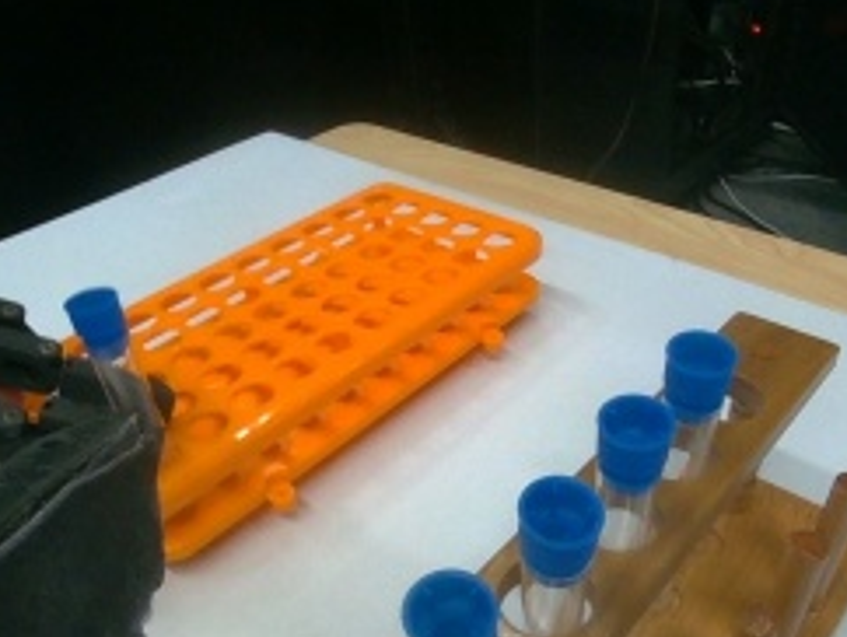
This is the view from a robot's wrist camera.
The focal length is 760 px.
the test tube at <561, 512> depth from viewpoint: 14.9cm.
the test tube at <561, 512> measured width: 1.3cm.
distance camera to the blue cap at <449, 614>: 13.1cm.
